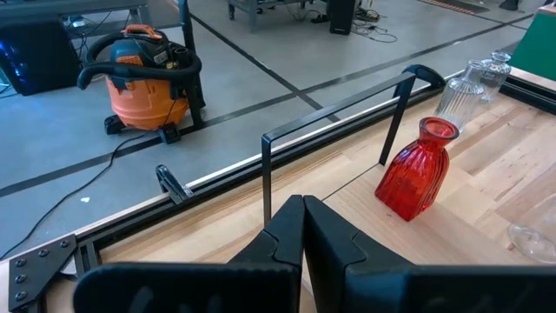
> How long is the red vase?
close to 11.6 cm
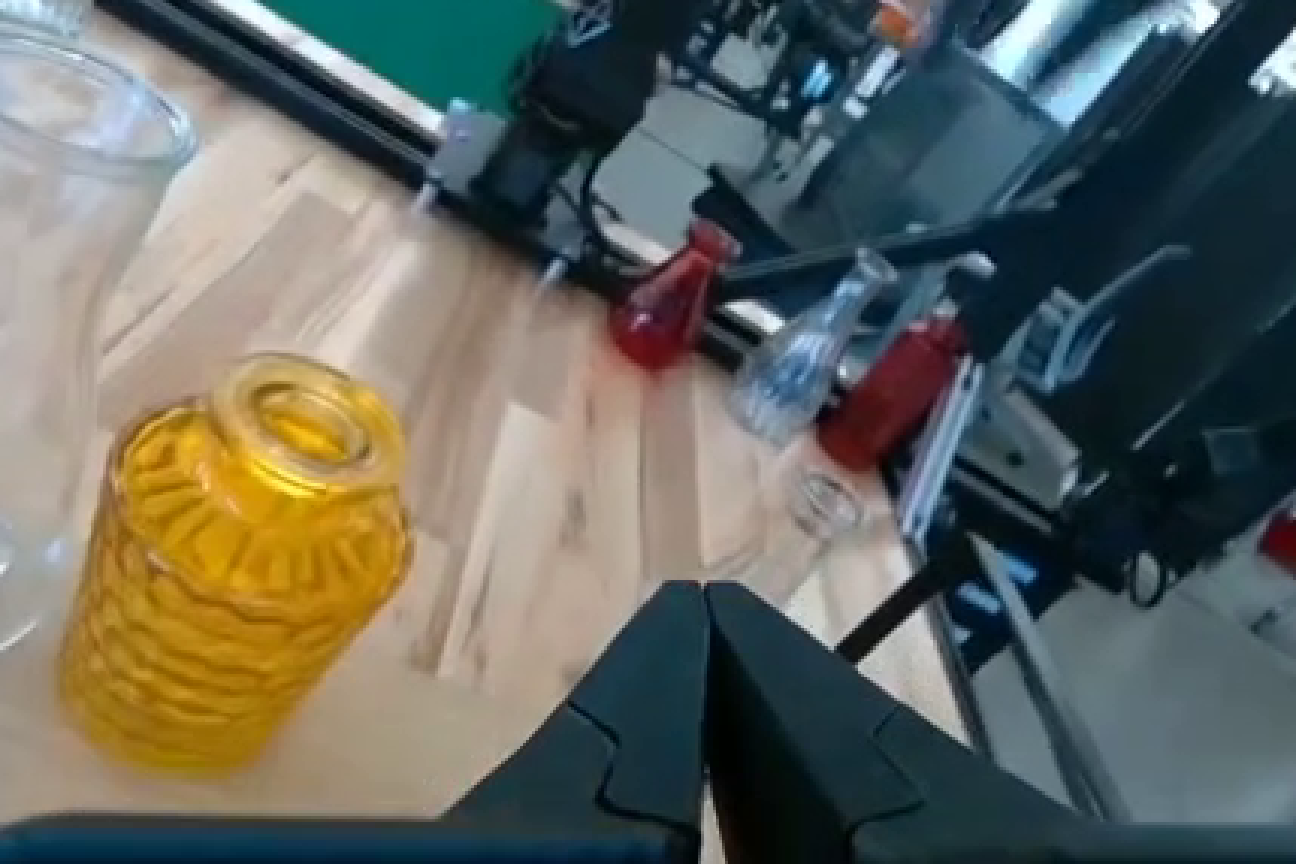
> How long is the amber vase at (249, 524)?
close to 10.7 cm
